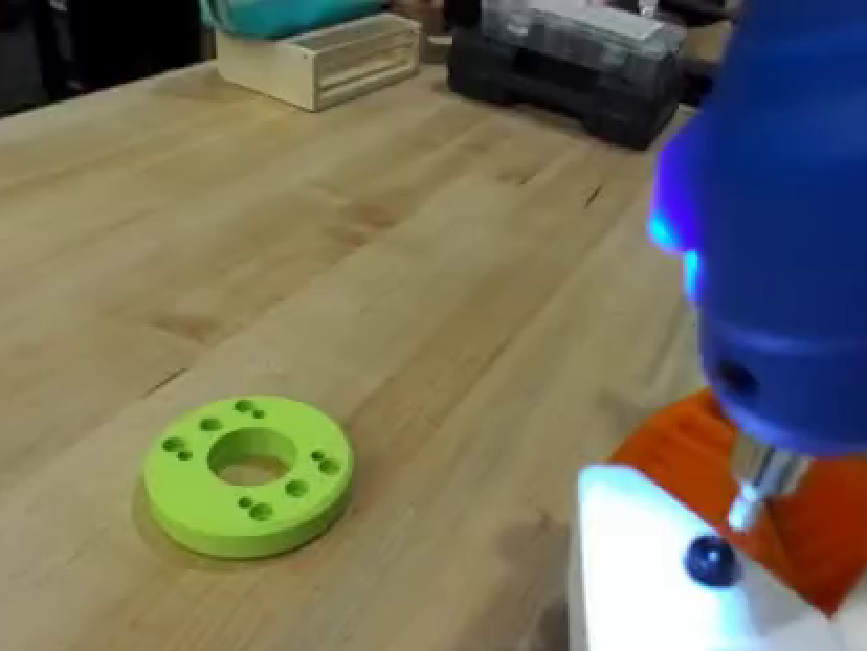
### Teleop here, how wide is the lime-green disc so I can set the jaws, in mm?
Best guess: 85 mm.

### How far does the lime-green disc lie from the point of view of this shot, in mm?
Its depth is about 315 mm.

